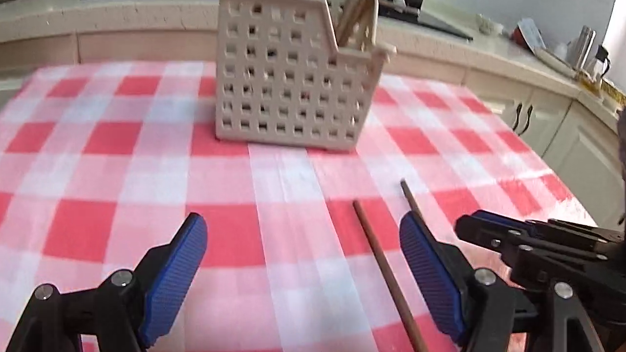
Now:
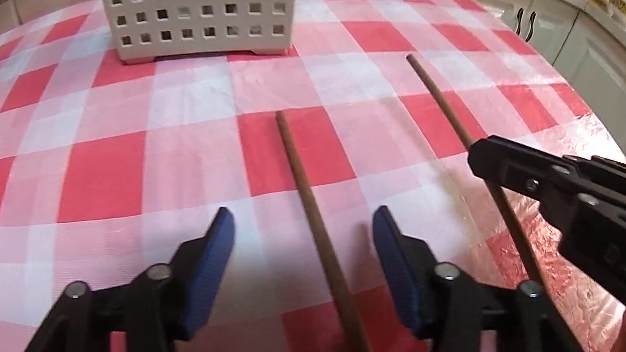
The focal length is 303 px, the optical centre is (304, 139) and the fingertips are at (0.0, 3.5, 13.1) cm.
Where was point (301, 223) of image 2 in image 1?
[379, 275]
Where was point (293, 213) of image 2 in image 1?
[373, 269]
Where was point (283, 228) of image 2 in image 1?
[368, 279]
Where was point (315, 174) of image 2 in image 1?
[384, 244]
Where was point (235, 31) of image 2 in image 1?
[318, 132]
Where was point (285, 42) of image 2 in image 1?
[351, 145]
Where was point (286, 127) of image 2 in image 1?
[361, 212]
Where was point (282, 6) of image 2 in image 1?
[356, 119]
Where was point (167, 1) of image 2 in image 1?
[272, 101]
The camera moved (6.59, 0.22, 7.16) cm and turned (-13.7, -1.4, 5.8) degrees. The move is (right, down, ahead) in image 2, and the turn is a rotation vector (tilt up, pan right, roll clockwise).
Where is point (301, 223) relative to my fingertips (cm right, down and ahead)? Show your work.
Same point in image 1: (379, 275)
Lens distortion: too large to triangulate
Estimated depth ≈ 13.8 cm
Right of the camera = (x - centre x) · depth / focal length = (301 - 304) · 13.8 / 303 = -0.1 cm
Down from the camera = (y - centre y) · depth / focal length = (223 - 139) · 13.8 / 303 = 3.8 cm
From the fingertips = (right, down, depth) - fingertips = (-0.1, 3.8, 13.8) - (0.0, 3.5, 13.1) = (-0.1, 0.3, 0.7) cm
If I closed now, would that point be between the fingertips? maybe
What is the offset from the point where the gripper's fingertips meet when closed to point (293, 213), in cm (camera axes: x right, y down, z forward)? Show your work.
Same point in image 1: (373, 269)
Lens distortion: too large to triangulate
Estimated depth ≈ 14.1 cm
Right of the camera = (x - centre x) · depth / focal length = (293 - 304) · 14.1 / 303 = -0.5 cm
Down from the camera = (y - centre y) · depth / focal length = (213 - 139) · 14.1 / 303 = 3.4 cm
From the fingertips = (right, down, depth) - fingertips = (-0.5, 3.4, 14.1) - (0.0, 3.5, 13.1) = (-0.5, -0.1, 1.0) cm
If I closed now, would that point be between the fingertips? maybe
